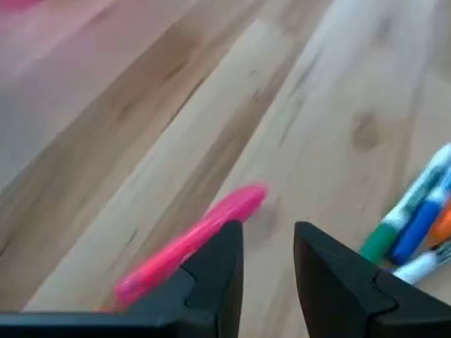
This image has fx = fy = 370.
From the camera's spot, on which side of the blue marker at <432, 207> should I tell someone to look for the pink marker at <236, 207>, right or left? left
Starting at the blue marker at <432, 207> in the picture, which direction, left or right, leads horizontally to the pink marker at <236, 207>? left
